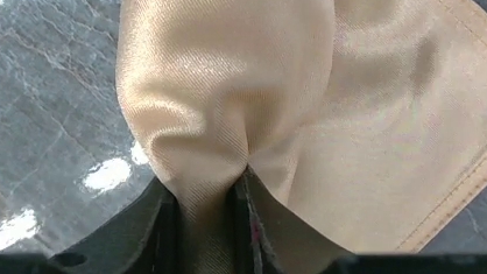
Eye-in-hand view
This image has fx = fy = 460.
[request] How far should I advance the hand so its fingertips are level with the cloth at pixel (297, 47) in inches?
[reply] about 0.6 inches
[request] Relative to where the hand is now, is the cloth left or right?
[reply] right
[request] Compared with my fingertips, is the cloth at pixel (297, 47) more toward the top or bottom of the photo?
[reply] top
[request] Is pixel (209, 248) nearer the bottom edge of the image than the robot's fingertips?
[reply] yes
